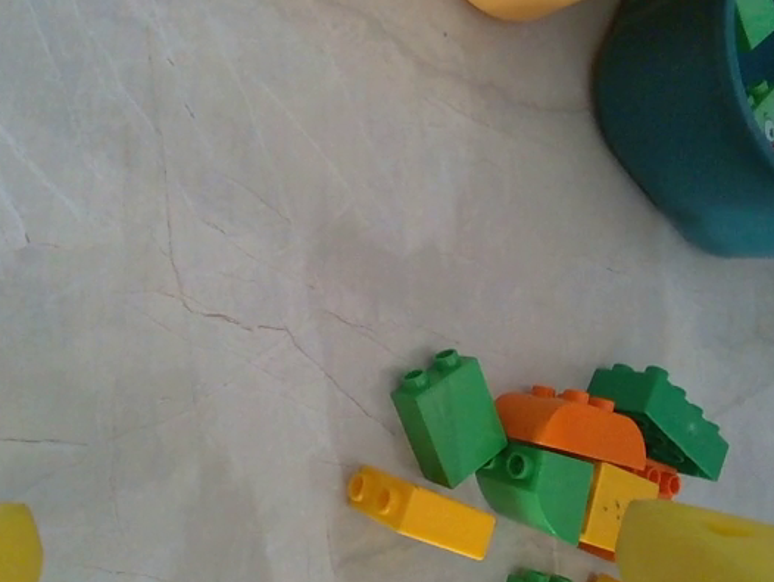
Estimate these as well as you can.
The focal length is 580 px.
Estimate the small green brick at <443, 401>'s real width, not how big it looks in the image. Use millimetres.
Around 34 mm, I'd say.
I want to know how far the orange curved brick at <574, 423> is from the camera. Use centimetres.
I'd estimate 21.5 cm.
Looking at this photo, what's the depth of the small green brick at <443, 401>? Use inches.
The small green brick at <443, 401> sits about 8.1 in away.
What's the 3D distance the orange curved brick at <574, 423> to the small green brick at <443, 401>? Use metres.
Straight line: 0.053 m.
